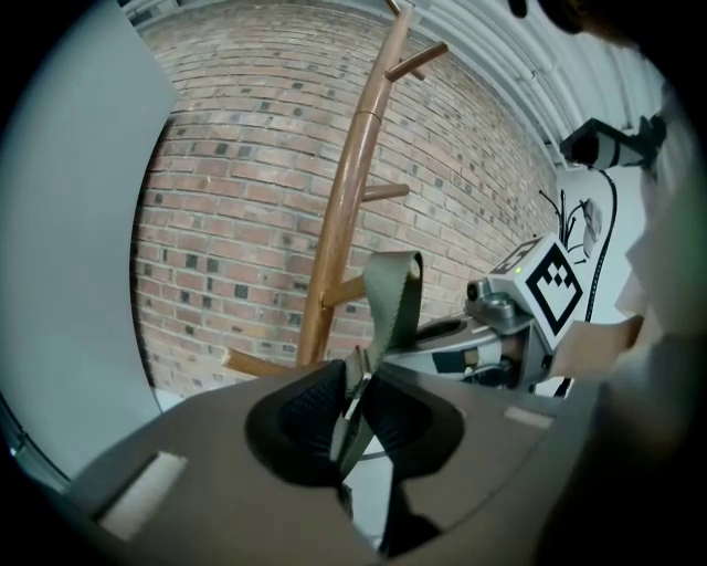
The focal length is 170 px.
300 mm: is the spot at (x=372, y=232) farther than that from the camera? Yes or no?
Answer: yes
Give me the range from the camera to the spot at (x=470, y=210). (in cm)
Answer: 59.0
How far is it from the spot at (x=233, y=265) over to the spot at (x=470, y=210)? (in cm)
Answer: 90.4
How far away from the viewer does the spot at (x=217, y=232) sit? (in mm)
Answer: 397
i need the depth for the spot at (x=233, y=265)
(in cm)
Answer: 42.8
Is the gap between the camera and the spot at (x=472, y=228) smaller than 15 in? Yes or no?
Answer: no
